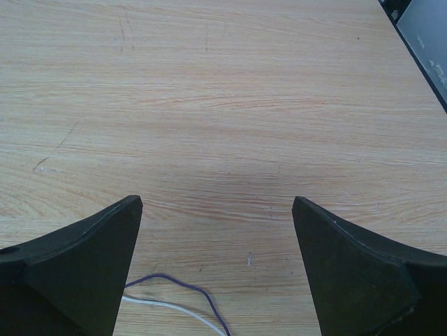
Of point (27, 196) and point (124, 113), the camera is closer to point (27, 196).
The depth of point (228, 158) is 25.0 cm.
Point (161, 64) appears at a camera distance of 31.2 cm.
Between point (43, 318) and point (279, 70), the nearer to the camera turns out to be point (43, 318).
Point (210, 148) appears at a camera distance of 25.4 cm.
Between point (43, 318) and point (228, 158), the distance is 19.3 cm.
